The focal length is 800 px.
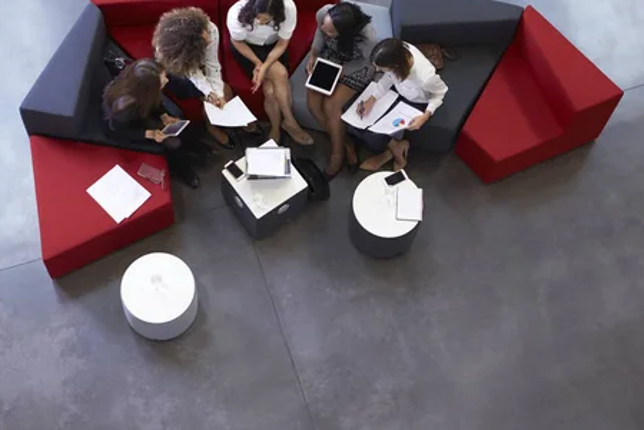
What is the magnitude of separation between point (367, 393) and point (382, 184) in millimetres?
1220

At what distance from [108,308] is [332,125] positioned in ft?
5.74

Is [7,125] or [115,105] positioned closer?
[115,105]

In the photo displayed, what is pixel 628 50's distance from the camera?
5.73m

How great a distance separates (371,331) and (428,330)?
34 cm

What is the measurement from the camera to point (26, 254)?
487 cm

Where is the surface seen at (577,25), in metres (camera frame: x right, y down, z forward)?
(1.86, -1.38, 5.81)

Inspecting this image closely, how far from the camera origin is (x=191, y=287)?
4.52 m

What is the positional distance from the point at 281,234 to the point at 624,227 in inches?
87.1

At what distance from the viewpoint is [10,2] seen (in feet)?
18.2

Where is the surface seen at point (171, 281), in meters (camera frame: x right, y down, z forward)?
(-0.84, 0.37, 4.52)

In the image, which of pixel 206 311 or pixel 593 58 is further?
pixel 593 58

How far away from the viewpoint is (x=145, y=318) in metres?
4.42

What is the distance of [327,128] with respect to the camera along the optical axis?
510cm

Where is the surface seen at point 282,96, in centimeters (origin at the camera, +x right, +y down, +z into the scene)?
(-25, -74, 500)

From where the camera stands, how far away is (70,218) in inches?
181

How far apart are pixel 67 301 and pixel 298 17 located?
2287 mm

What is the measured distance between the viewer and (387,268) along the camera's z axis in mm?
4975

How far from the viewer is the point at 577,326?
4.90m

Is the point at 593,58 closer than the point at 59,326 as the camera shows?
No

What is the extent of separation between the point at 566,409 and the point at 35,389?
9.96 feet
